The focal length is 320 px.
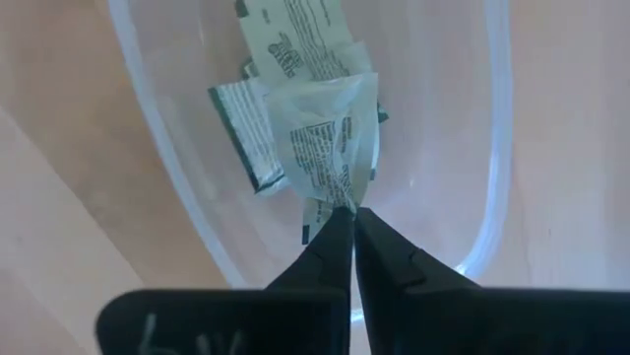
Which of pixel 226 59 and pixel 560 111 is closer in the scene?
pixel 226 59

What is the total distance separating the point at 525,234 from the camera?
6.80 inches

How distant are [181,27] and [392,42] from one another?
0.264ft

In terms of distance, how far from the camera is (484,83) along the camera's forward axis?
14.0 centimetres

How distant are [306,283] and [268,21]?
0.091m

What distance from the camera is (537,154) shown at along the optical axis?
15.7cm

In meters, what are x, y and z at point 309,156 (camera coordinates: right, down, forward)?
(-0.002, -0.007, 0.116)

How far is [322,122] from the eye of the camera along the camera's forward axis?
112 mm

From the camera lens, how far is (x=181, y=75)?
12.1 cm

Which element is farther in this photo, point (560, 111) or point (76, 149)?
point (560, 111)

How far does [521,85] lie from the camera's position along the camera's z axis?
14.3 cm

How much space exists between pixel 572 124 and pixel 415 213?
8.7 cm

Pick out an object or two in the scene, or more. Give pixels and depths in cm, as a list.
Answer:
- packet (328, 148): 11.3 cm

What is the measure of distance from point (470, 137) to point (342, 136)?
72mm

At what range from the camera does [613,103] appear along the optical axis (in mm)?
153

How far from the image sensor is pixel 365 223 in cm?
9.4

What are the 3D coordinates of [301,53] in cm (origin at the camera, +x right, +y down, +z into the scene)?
(-0.4, -4.4, 11.4)
